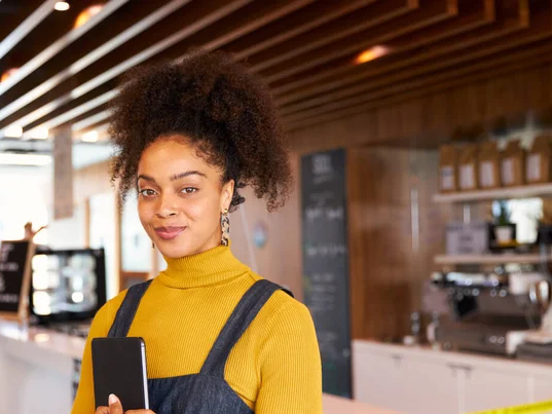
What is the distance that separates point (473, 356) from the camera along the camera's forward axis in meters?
4.27

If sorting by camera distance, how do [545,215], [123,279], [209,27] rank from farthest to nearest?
1. [123,279]
2. [545,215]
3. [209,27]

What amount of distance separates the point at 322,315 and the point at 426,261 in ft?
3.00

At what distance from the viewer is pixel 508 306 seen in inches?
168

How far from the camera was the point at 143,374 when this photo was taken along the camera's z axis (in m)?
1.08

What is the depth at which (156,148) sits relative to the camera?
3.90ft

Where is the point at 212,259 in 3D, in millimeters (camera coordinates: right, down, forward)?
(-104, 86, 1203)

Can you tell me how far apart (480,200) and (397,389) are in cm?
148

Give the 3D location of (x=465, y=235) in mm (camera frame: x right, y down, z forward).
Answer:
(1289, 196, 5037)

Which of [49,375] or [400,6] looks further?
[49,375]

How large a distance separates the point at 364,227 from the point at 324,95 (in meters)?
1.18

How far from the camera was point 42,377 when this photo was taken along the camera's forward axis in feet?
13.6

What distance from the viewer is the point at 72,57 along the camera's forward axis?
406 cm

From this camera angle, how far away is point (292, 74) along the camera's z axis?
4.29 m

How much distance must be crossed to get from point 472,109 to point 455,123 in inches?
5.9

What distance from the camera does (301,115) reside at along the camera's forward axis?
5412 mm

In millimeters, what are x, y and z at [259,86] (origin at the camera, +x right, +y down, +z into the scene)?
(-29, -215, 1320)

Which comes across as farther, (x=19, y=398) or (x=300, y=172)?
(x=300, y=172)

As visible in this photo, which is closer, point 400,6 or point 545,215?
point 400,6

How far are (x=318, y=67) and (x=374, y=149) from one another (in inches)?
58.6

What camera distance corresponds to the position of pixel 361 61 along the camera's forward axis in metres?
3.89

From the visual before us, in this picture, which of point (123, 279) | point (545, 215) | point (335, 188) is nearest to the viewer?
point (545, 215)

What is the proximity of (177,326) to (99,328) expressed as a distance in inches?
8.8
